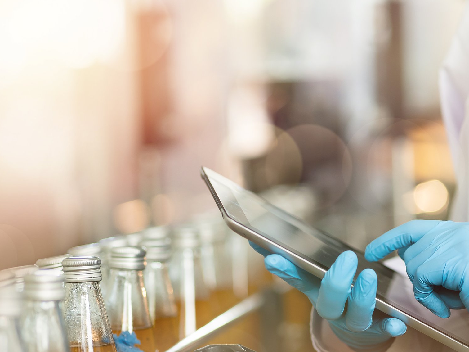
Input: In this image, which is closer: the digital tablet at (327, 252) or the glass bottle at (89, 325)? Reply in plain English.
Output: Between the digital tablet at (327, 252) and the glass bottle at (89, 325), the lens is nearest to the glass bottle.
Input: Estimate the true distance between the blue nitrile glove at (337, 298) and the stainless steel rod at (189, 343). Reply in plain English.
Output: Measured point to point, the blue nitrile glove at (337, 298) and the stainless steel rod at (189, 343) are 0.138 meters apart.
